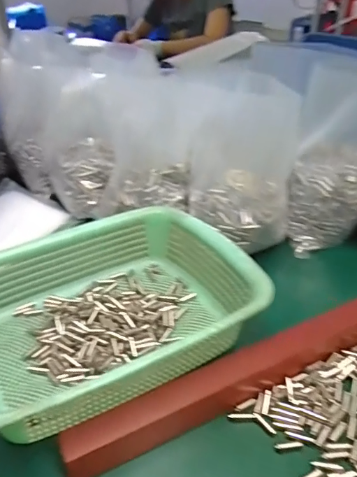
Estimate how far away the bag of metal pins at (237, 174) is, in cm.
51.1
